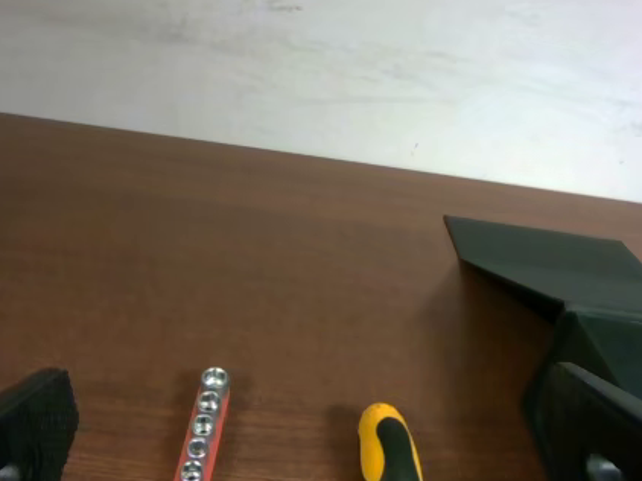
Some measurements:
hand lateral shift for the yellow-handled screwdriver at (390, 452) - right 3.9 centimetres
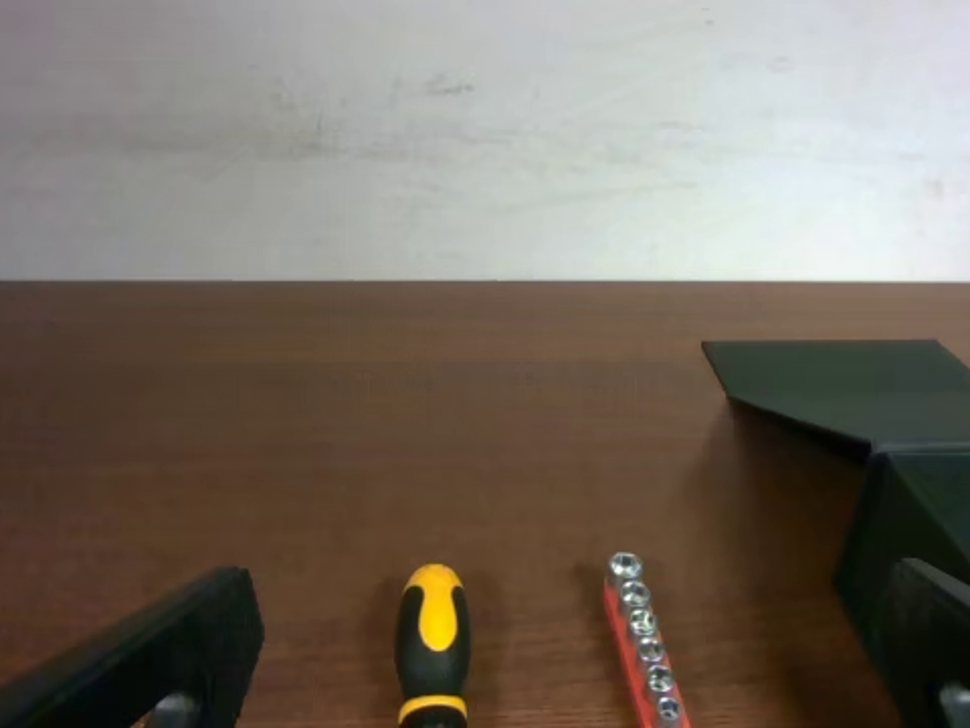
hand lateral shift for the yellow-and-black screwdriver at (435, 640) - left 5.4 centimetres
